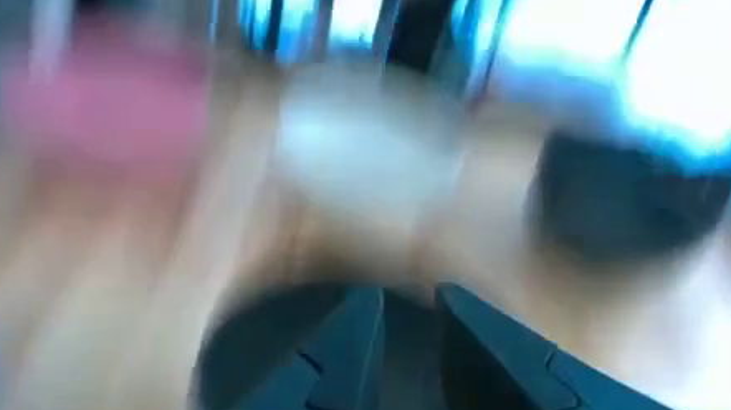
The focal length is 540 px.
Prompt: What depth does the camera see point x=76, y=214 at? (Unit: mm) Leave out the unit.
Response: 430

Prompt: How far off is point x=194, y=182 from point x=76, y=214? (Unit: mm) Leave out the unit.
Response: 103

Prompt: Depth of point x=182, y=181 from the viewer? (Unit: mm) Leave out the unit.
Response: 497

